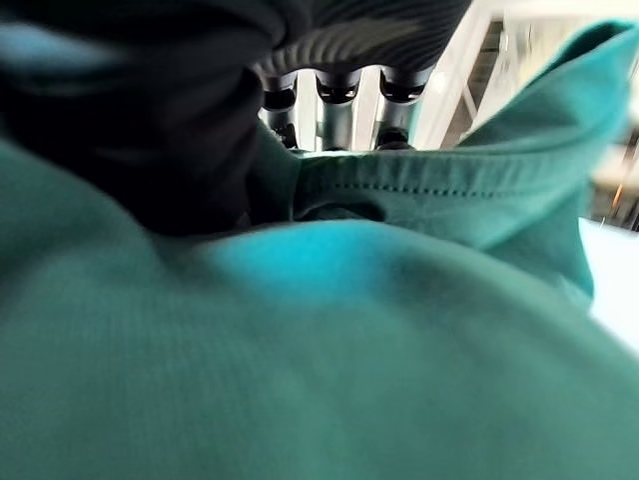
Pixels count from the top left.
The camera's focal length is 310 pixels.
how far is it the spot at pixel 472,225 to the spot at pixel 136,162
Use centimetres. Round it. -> 9 centimetres
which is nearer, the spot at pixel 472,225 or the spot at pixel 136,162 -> the spot at pixel 136,162
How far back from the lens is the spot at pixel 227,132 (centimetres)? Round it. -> 6 centimetres
